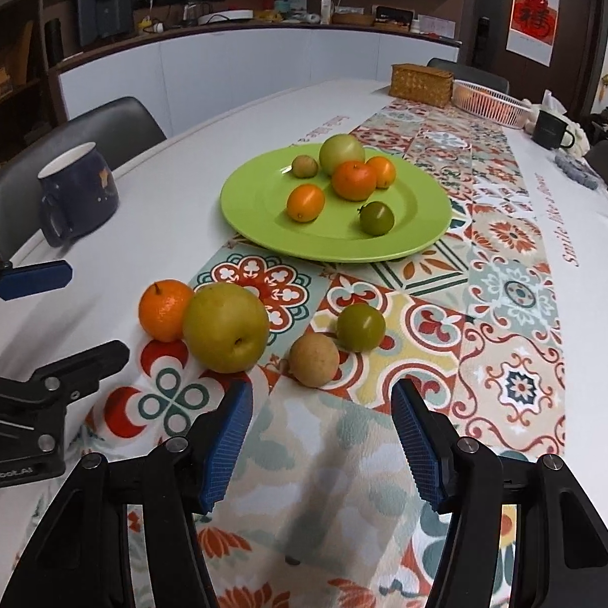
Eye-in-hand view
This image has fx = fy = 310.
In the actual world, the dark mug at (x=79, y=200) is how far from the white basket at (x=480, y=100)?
890 mm
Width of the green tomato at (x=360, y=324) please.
28 mm
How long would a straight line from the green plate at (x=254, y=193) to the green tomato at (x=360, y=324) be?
185 mm
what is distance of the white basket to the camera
618 mm
